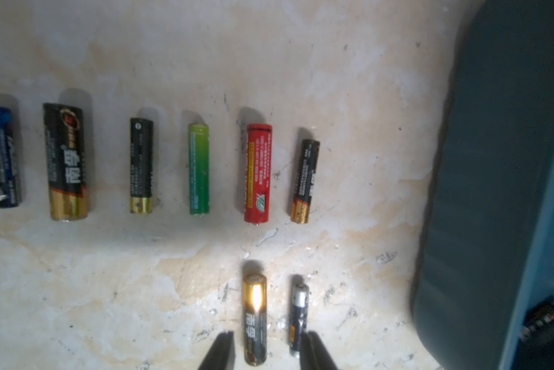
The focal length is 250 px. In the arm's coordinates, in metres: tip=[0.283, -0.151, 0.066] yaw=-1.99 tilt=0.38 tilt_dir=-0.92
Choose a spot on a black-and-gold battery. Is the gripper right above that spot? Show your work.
Black-and-gold battery: at (254, 281)
Where the gripper would land: (259, 291)
Error right in the image ≈ -0.003 m
Error up in the image ≈ 0.005 m
Image right, in the arm's axes = (cos(yaw), sin(yaw)) = (cos(-1.99), sin(-1.99)) = (-0.407, -0.913)
Image up, in the arm's axes = (-sin(yaw), cos(yaw)) = (0.913, -0.407)
Move = error right × image right + error up × image up = -0.003 × (-0.407, -0.913) + 0.005 × (0.913, -0.407) = (0.006, 0.001) m
Target = tip + move = (0.283, -0.151) + (0.006, 0.001) = (0.289, -0.150) m
Length of the move = √(0.006² + 0.001²) = 0.006 m
Lined up (within 0.02 m)? 0.006 < 0.02, so yes
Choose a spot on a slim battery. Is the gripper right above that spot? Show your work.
Slim battery: at (198, 132)
Where the gripper would land: (259, 291)
Error right in the image ≈ -0.030 m
Error up in the image ≈ 0.080 m
Image right, in the arm's axes = (cos(yaw), sin(yaw)) = (cos(-1.99), sin(-1.99)) = (-0.407, -0.913)
Image up, in the arm's axes = (-sin(yaw), cos(yaw)) = (0.913, -0.407)
Move = error right × image right + error up × image up = -0.030 × (-0.407, -0.913) + 0.080 × (0.913, -0.407) = (0.085, -0.005) m
Target = tip + move = (0.283, -0.151) + (0.085, -0.005) = (0.368, -0.156) m
Length of the move = √(0.085² + (-0.005)²) = 0.085 m
Lined up (within 0.02 m)? 0.085 ≥ 0.02, so no
